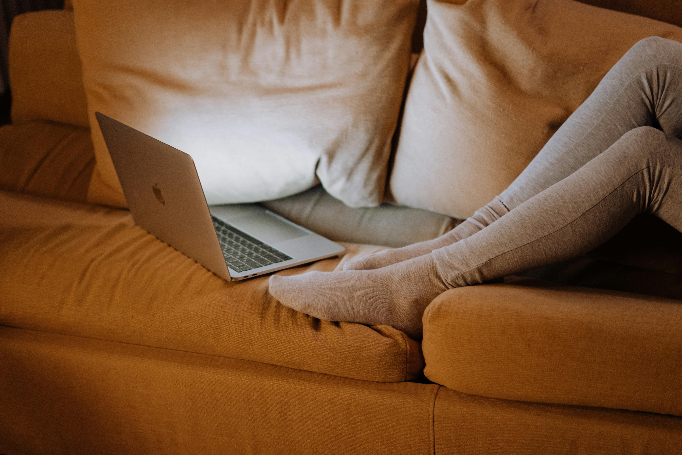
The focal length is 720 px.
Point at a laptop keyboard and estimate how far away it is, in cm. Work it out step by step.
Position in the image: (245, 249)
Opposite edges: (215, 232), (292, 258)
Span in pixels = √((292 - 215)² + (258 - 232)²) = 81 px
Real span ≈ 11.5 cm
Distance from the camera = focal length · real span / span in pixels = 720 · 11.5 / 81 = 102.2 cm
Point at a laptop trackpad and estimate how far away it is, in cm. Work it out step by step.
Position in the image: (268, 228)
Opposite edges: (230, 220), (308, 234)
Span in pixels = √((308 - 230)² + (234 - 220)²) = 79 px
Real span ≈ 12.3 cm
Distance from the camera = focal length · real span / span in pixels = 720 · 12.3 / 79 = 112.1 cm
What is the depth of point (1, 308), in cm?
94.0
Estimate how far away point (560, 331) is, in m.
0.787
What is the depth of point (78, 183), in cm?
124.8
